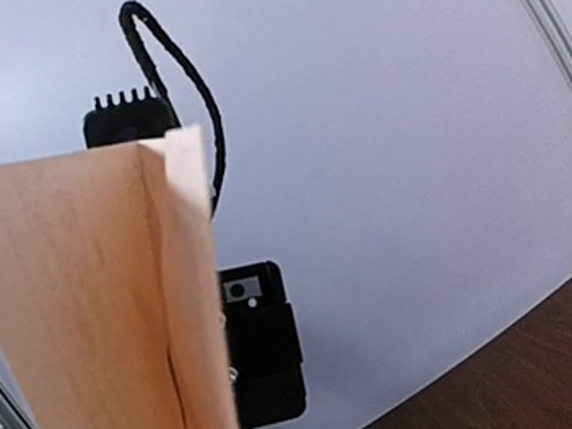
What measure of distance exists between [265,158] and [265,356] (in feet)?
1.72

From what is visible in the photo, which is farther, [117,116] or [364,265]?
[364,265]

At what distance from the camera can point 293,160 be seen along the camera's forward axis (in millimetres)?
736

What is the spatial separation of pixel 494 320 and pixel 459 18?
44.9cm

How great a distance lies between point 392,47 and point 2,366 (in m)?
0.72

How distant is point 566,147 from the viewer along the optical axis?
0.79 meters

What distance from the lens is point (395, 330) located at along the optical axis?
77.2cm

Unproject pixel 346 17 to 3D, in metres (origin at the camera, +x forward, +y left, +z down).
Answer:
(0.732, -0.089, -0.273)

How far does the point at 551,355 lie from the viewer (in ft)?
2.03

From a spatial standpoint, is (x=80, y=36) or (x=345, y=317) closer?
(x=80, y=36)

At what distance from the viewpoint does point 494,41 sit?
766mm

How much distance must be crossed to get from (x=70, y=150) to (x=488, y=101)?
59.4 centimetres

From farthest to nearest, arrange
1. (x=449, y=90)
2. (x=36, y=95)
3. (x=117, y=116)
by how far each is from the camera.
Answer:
(x=449, y=90) → (x=36, y=95) → (x=117, y=116)

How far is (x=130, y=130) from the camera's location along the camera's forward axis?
0.679 feet

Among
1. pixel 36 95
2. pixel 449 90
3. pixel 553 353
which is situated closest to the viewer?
pixel 553 353

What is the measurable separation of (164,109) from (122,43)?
54.5cm

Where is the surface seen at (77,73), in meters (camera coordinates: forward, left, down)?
(0.687, 0.274, -0.193)

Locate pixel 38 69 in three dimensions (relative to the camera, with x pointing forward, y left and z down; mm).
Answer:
(679, 330, -204)

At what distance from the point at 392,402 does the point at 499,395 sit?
0.678 feet

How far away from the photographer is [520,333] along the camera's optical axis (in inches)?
27.74

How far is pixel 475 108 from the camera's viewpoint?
0.77m

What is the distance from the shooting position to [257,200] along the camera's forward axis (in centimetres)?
73.3
